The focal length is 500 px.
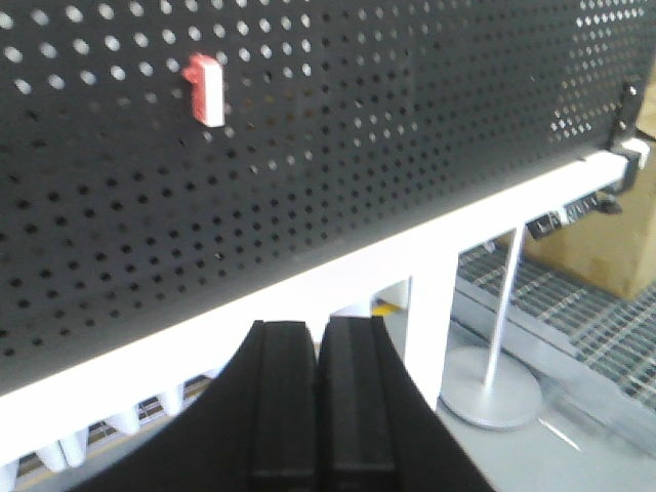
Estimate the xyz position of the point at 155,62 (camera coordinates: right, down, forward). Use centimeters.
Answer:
(-9.3, -9.4, 29.3)

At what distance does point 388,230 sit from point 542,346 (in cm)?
104.9

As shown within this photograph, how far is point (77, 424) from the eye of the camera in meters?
0.328

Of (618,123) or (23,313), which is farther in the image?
(618,123)

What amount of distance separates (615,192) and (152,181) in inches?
23.91

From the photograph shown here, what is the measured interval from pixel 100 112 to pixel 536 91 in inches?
17.14

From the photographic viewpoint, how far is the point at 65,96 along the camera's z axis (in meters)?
0.273

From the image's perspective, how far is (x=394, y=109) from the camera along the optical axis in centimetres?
42.2

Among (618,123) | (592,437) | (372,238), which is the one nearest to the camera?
(372,238)

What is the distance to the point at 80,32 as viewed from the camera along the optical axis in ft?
0.871

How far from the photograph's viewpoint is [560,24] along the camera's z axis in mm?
510

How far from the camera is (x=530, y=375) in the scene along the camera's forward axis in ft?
4.569

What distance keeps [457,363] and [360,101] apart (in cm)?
119.9

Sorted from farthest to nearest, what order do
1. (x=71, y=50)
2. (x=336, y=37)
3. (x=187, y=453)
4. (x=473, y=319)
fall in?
(x=473, y=319)
(x=336, y=37)
(x=71, y=50)
(x=187, y=453)

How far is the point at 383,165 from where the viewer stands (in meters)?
0.446

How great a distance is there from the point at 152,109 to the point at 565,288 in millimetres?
1431

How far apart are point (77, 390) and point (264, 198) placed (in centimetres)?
18.1

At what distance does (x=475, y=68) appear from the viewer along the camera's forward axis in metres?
0.461

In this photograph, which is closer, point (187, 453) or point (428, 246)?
point (187, 453)

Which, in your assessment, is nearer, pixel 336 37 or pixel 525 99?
pixel 336 37

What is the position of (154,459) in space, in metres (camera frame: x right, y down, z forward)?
(-0.021, 0.030, 0.065)

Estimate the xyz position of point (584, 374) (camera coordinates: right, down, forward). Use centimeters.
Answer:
(66.4, 37.1, 126.7)

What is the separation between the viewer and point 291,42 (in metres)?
0.340
